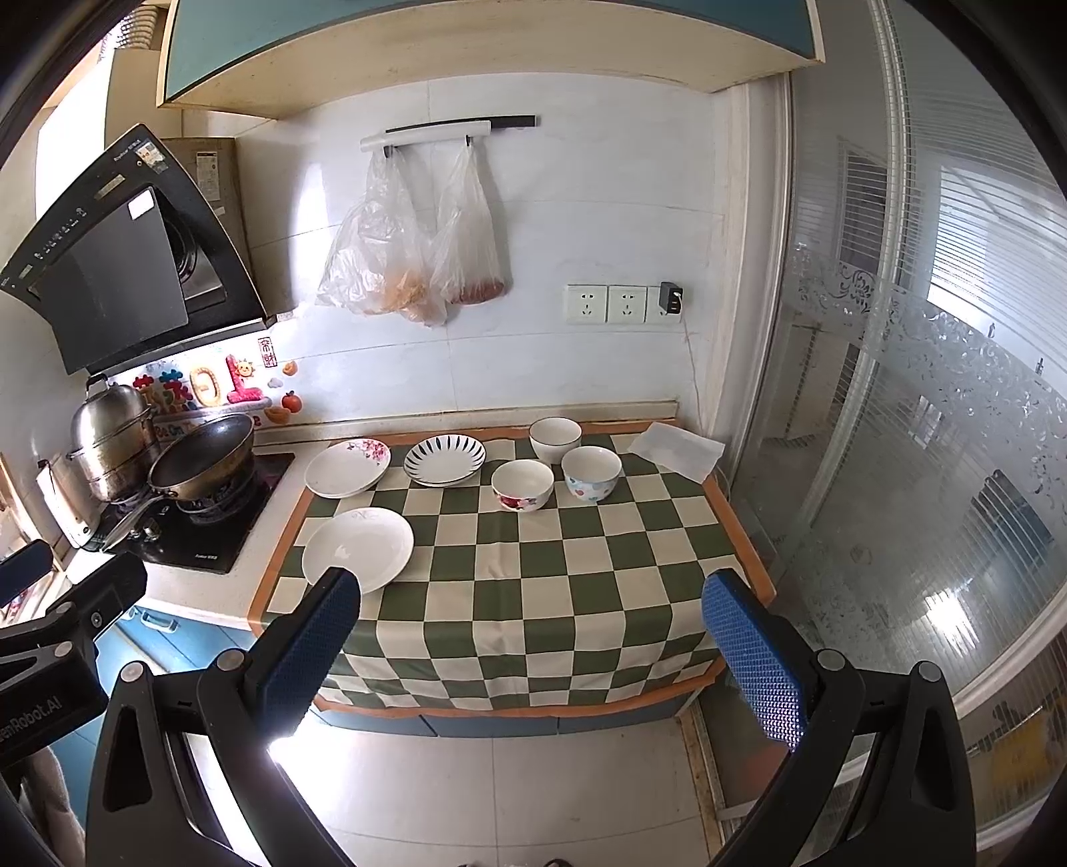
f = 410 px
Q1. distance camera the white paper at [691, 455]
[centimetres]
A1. 86.3

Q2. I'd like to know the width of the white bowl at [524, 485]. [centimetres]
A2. 11.7

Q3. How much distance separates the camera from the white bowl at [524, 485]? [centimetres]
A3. 78.6

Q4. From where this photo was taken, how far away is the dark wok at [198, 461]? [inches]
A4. 30.5

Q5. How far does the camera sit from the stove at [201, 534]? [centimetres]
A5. 68.8

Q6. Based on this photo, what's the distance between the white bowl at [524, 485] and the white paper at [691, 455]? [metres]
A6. 0.376

